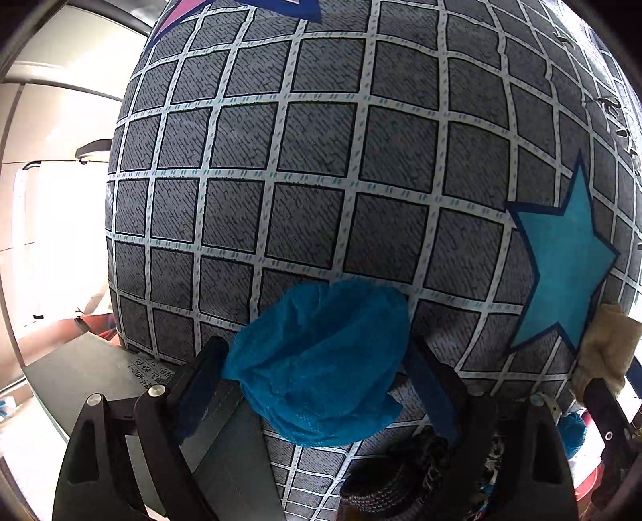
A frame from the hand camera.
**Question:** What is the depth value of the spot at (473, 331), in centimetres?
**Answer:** 10.5 cm.

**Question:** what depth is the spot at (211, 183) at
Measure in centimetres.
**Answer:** The depth is 11.6 cm.

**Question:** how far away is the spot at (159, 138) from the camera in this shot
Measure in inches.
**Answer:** That's 4.4 in.

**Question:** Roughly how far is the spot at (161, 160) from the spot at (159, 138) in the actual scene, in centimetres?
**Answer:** roughly 1.6 cm

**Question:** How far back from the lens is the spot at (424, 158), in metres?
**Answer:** Depth: 0.093 m.

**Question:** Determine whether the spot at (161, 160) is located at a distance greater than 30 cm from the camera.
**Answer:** No

